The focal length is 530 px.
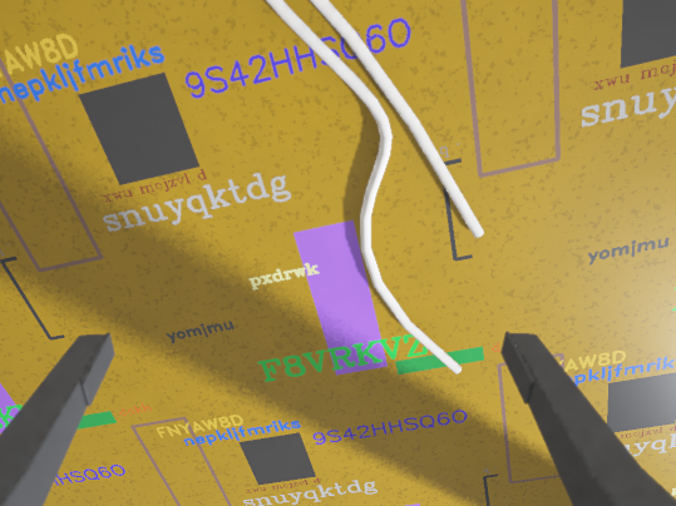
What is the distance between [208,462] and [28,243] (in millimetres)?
170

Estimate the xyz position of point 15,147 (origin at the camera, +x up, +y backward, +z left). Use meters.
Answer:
(0.045, -0.221, 0.138)

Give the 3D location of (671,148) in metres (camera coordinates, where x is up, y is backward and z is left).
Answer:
(0.044, -0.229, -0.140)

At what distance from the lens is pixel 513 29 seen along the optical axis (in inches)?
8.00

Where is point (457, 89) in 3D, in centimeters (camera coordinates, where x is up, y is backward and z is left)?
(6.5, -21.4, -4.8)

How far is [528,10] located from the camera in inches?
7.88

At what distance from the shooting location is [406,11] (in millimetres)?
199

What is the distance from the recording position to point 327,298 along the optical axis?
0.27 meters

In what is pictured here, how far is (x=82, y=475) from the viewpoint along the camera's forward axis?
0.33 metres

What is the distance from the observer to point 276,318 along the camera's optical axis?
27.0 centimetres

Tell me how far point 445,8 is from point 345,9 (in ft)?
0.12

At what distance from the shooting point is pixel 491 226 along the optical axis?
246 mm

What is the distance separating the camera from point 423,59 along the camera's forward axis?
0.682ft

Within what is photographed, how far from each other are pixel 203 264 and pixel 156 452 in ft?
0.47

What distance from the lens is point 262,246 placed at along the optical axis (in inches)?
9.78
